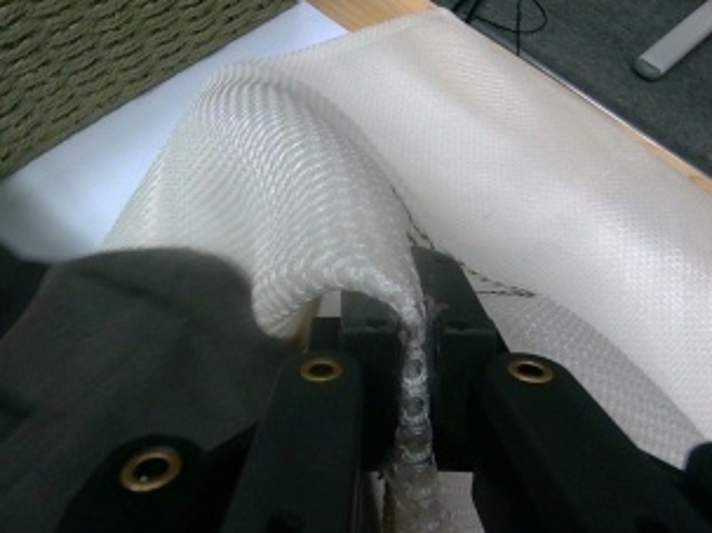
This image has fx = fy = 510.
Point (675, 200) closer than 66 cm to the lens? Yes
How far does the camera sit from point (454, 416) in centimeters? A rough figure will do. Roughly 8 cm
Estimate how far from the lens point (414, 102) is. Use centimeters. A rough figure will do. Roughly 35 cm
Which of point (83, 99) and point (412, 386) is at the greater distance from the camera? Point (83, 99)
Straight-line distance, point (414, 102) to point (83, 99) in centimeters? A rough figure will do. Roughly 21 cm
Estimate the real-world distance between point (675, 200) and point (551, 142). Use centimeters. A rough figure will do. Roughly 8 cm
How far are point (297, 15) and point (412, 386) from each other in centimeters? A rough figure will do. Roughly 37 cm
